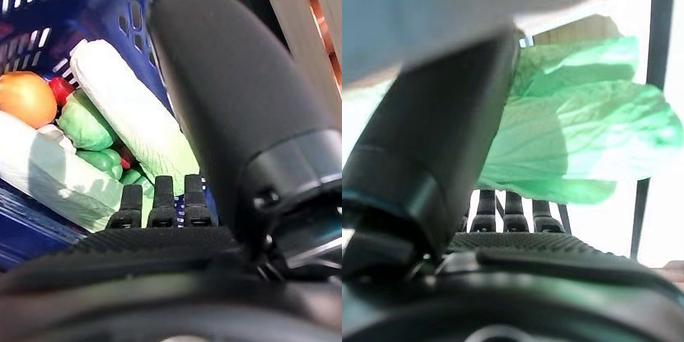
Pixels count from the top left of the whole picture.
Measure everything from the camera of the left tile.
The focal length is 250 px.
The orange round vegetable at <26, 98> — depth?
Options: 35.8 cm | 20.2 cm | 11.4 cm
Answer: 35.8 cm
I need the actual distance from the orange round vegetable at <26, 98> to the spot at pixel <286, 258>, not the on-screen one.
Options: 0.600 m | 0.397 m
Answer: 0.397 m
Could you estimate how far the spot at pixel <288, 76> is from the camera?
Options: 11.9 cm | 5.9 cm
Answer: 5.9 cm
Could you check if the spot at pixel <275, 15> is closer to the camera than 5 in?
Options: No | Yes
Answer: No
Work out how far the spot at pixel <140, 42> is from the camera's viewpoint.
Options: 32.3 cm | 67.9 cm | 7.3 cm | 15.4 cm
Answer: 32.3 cm
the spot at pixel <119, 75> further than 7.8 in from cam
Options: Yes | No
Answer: Yes
